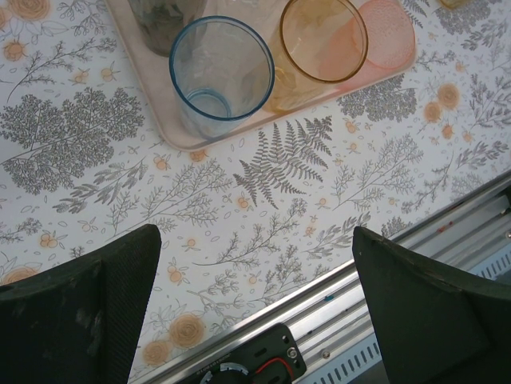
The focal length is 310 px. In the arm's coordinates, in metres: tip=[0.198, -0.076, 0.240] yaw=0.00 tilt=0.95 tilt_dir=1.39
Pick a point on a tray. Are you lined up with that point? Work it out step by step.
Tray: at (152, 67)
Going straight down, the gripper lands at: (210, 219)
Offset right in the picture ≈ -0.071 m
Offset up in the picture ≈ 0.177 m
Picture right, in the arm's axes = (cos(yaw), sin(yaw)) = (cos(0.00), sin(0.00)) = (1.000, 0.000)
Picture up, in the arm's axes = (-sin(yaw), cos(yaw)) = (0.000, 1.000)
Move = offset right × picture right + offset up × picture up = -0.071 × (1.000, 0.000) + 0.177 × (0.000, 1.000) = (-0.071, 0.177) m
New position = tip + move = (0.198, -0.076) + (-0.071, 0.177) = (0.127, 0.101) m
Length of the move = √((-0.071)² + 0.177²) = 0.191 m
Lined up (within 0.02 m)? 0.191 ≥ 0.02, so no
